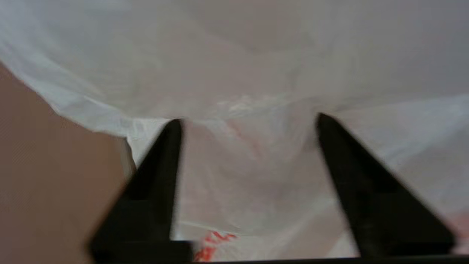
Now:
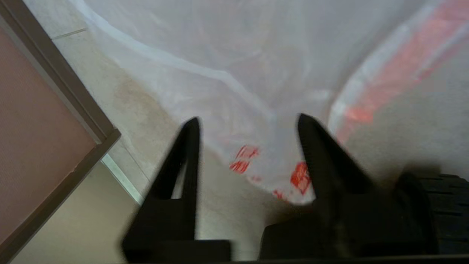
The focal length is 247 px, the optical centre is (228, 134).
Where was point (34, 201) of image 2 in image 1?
out of view
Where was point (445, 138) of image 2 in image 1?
out of view
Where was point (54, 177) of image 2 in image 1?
out of view
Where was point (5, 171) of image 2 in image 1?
out of view
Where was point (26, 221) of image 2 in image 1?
out of view
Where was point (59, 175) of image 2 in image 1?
out of view
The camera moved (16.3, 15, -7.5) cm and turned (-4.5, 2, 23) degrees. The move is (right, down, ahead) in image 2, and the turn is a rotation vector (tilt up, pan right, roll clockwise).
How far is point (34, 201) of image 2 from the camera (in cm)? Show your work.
Match in image 1: out of view, so can't triangulate
Depth by eye: about 34.1 cm
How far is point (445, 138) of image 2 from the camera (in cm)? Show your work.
Match in image 1: out of view, so can't triangulate
Depth by eye: about 31.9 cm
